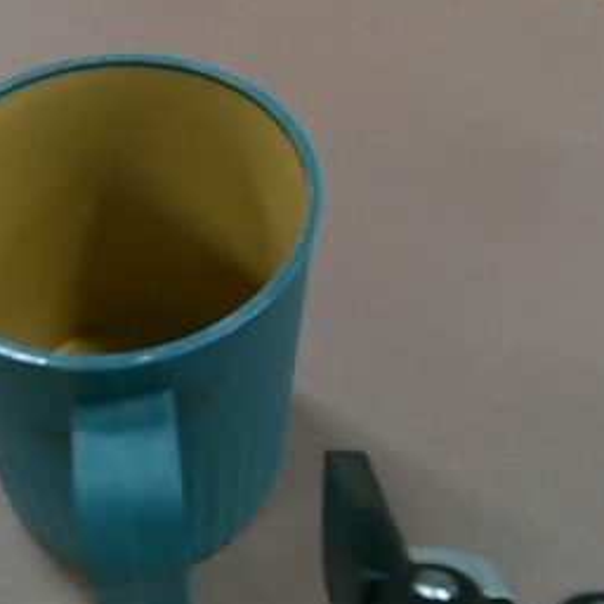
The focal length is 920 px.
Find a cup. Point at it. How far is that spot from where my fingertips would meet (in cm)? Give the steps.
Where the fingertips would meet: at (131, 523), depth ≈ 16.4 cm
Cup: at (112, 286), depth ≈ 25.6 cm
Forward = object depth - fingertip depth = 25.6 - 16.4 = 9.2 cm
Right of the fingertips ≈ -1.1 cm
Down from the fingertips ≈ -3.2 cm
Straight-line distance = √(forward² + right² + down²) = √(9.2² + (-1.1)² + (-3.2)²) = 9.8 cm
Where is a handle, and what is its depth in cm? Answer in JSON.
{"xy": [135, 560], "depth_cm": 14.8}
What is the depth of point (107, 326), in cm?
26.8
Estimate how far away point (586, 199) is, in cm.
30.5
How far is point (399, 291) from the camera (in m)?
0.28
